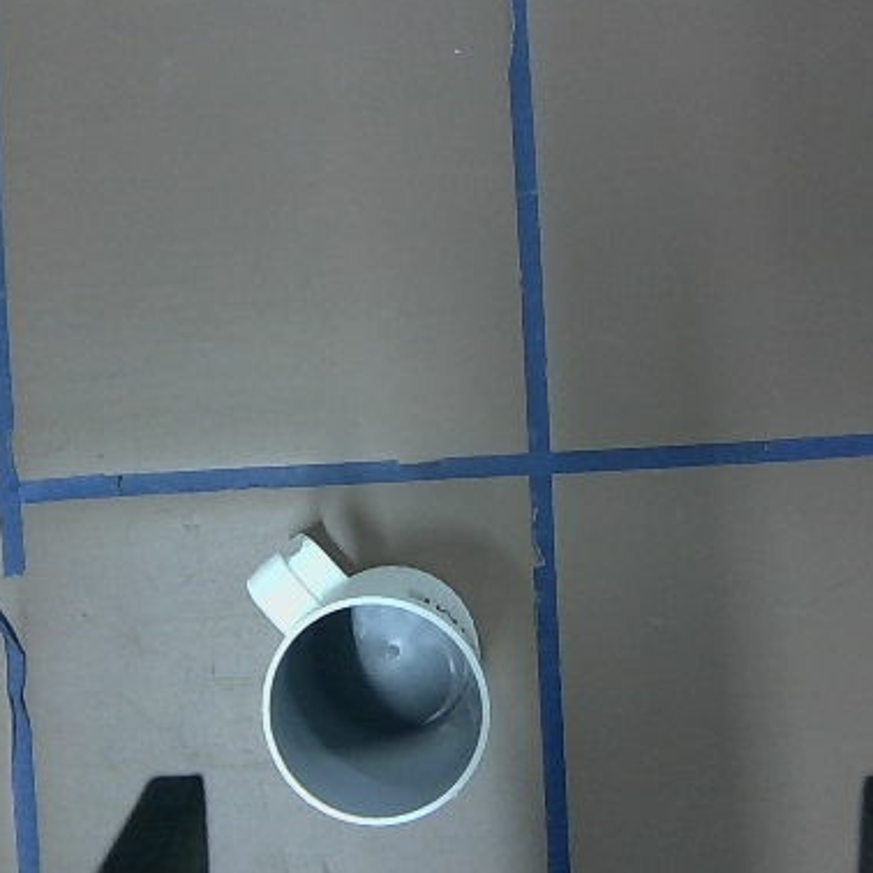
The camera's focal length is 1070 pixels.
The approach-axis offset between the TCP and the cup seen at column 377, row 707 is 12.3 inches.
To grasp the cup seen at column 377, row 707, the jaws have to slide left.
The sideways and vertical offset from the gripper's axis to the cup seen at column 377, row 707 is 1.7 inches left and 4.3 inches down.
